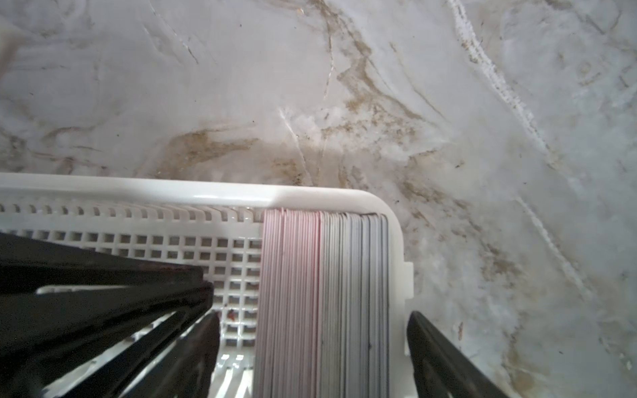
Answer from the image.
* **measured distance the upright credit cards at (x=292, y=293) to pixel (x=529, y=95):** 0.189 m.
* **depth reading for the upright credit cards at (x=292, y=293):** 0.079 m.
* **pixel (x=212, y=259) depth estimate:** 0.131 m.
* **which farther pixel (x=529, y=95) vs pixel (x=411, y=350):** Pixel (x=529, y=95).
* **pixel (x=111, y=246) z distance from camera:** 0.130 m.
* **pixel (x=106, y=136) z-depth:** 0.139 m.
* **camera depth of pixel (x=465, y=97):** 0.149 m.
